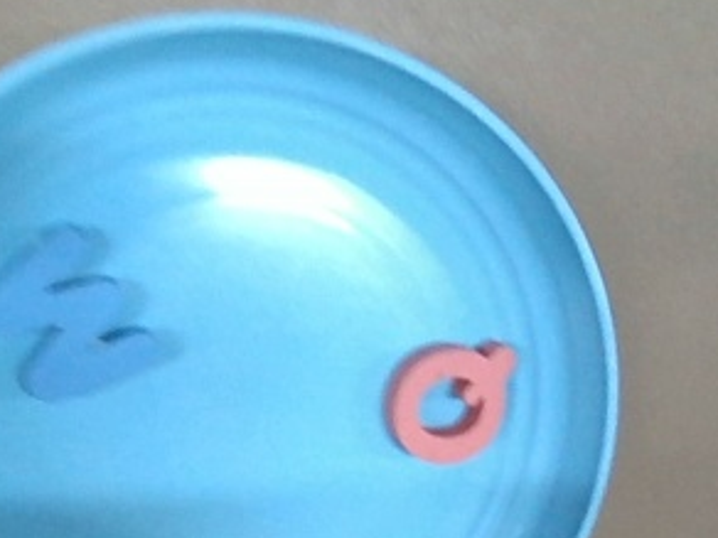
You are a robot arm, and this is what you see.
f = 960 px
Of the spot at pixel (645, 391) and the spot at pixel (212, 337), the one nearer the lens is the spot at pixel (212, 337).
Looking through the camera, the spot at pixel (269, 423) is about twenty-five centimetres away.
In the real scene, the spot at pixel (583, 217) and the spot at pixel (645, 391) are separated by six centimetres, point to point.
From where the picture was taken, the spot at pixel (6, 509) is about twenty-three centimetres away.
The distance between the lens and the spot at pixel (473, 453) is twenty-six centimetres.
